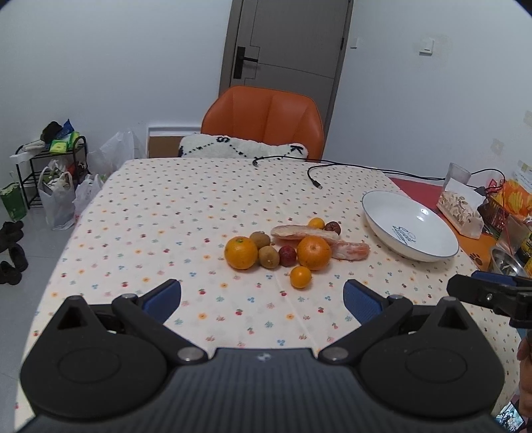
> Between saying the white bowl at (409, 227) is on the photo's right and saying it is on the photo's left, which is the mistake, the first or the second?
The second.
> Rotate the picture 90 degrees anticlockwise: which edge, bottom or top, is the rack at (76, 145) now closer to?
Bottom.
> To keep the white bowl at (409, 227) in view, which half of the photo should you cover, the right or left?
Left.
